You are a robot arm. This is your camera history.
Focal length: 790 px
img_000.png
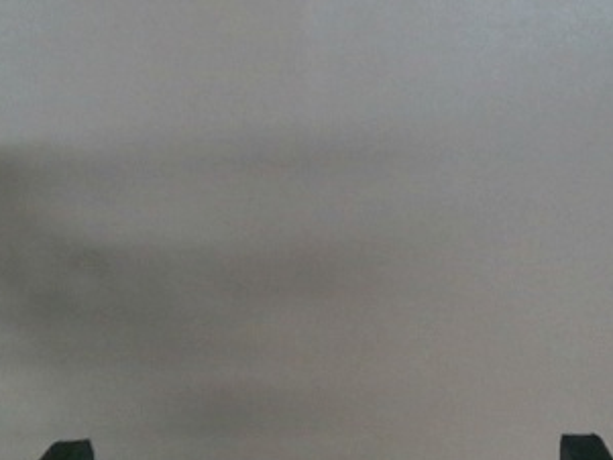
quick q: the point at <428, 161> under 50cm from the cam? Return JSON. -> {"value": false}
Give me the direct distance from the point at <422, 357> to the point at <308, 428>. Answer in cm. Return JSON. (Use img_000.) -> {"value_cm": 11}
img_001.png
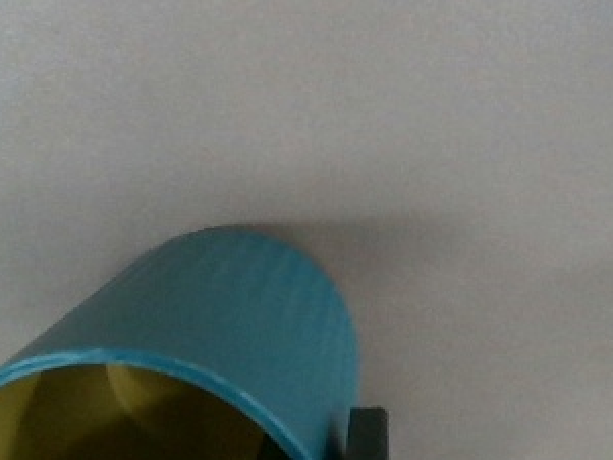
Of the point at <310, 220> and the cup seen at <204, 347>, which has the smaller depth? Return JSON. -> {"value": "cup seen at <204, 347>"}
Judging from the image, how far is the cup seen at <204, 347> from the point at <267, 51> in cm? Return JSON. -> {"value_cm": 10}
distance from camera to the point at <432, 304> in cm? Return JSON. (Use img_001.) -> {"value_cm": 23}
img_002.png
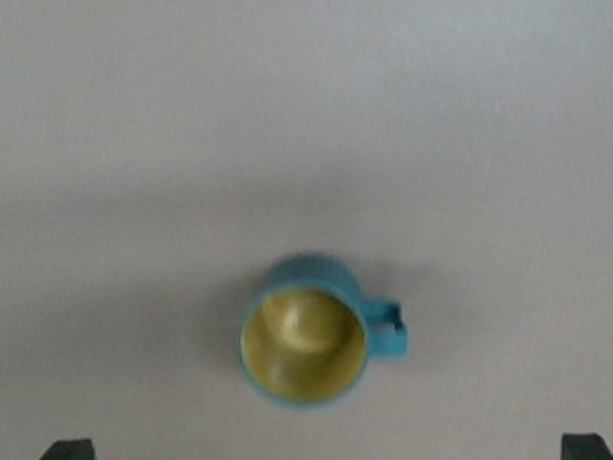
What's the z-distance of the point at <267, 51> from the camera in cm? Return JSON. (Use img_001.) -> {"value_cm": 22}
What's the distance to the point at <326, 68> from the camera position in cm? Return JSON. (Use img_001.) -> {"value_cm": 22}
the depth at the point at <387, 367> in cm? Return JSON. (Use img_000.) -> {"value_cm": 65}
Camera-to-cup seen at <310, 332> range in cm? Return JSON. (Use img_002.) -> {"value_cm": 58}
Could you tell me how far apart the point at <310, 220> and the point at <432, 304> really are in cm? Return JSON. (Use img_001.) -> {"value_cm": 4}
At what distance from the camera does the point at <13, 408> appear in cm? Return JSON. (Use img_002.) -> {"value_cm": 62}
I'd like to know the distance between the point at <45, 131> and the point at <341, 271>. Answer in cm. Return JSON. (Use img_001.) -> {"value_cm": 9}
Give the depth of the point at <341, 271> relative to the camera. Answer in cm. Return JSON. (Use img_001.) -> {"value_cm": 23}
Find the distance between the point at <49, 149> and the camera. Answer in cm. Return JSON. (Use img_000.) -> {"value_cm": 65}
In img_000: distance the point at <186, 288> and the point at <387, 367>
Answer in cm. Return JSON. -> {"value_cm": 18}
